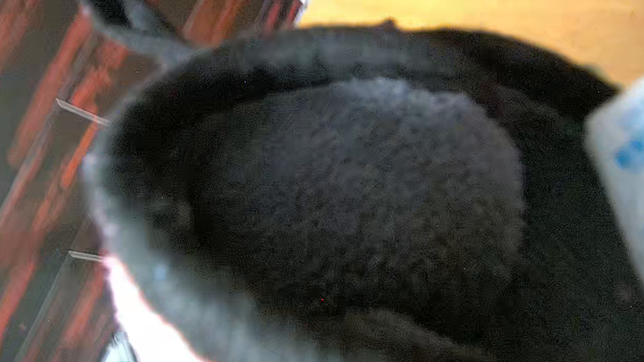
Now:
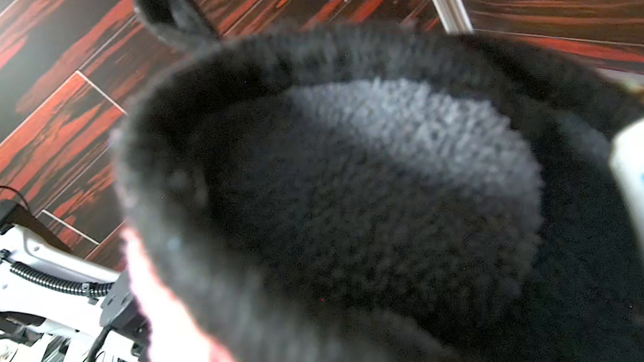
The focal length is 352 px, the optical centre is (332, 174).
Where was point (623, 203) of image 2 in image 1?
moved
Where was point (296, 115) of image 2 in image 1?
moved
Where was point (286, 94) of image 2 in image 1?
moved
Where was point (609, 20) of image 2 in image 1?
out of view
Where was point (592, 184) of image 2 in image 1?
moved
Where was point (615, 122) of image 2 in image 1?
moved
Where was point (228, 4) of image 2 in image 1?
out of view
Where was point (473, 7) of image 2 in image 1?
out of view
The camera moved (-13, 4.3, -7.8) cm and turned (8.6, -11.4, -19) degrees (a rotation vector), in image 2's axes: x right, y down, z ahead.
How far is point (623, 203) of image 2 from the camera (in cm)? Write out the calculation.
In image 1: it moved, so can't triangulate
Depth ≈ 6.6 cm
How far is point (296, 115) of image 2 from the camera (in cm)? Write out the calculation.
In image 1: it moved, so can't triangulate
Depth ≈ 6.3 cm
